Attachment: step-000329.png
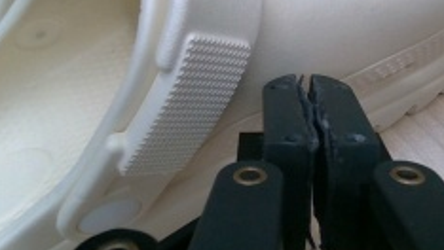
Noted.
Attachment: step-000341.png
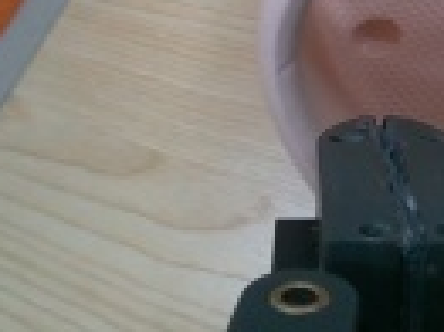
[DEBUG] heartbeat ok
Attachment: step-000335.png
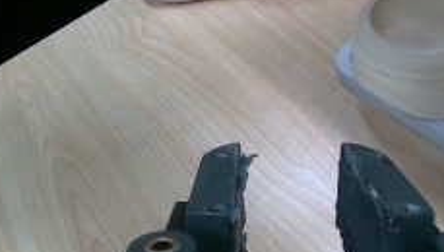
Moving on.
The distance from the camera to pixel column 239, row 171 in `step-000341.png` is 17.6 centimeters.
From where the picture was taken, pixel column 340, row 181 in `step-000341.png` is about 9.2 centimeters away.
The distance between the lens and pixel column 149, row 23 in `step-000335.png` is 41.1 centimeters.
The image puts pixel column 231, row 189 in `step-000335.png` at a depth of 8.3 centimeters.
